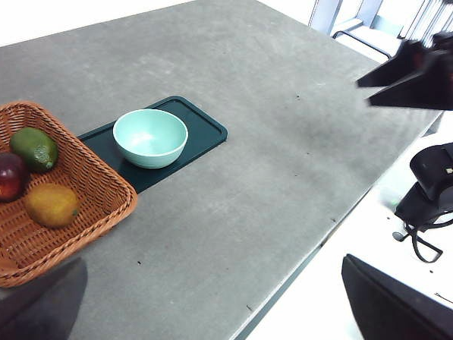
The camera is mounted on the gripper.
Prompt: is the gripper right of the wicker basket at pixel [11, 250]
True or false?
Response: True.

Prompt: Give me the range from the camera to the wicker basket.
Response: Around 44.4 centimeters.

